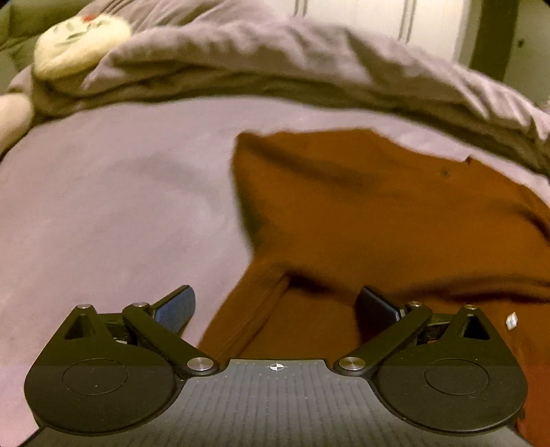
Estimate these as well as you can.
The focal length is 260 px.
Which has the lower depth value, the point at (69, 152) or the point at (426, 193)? the point at (426, 193)
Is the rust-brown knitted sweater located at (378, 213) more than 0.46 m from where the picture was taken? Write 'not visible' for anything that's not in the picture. no
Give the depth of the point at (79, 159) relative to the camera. 0.262 m
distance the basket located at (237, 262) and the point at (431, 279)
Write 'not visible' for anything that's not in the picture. not visible
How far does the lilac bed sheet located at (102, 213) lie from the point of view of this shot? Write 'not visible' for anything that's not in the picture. 0.195 m
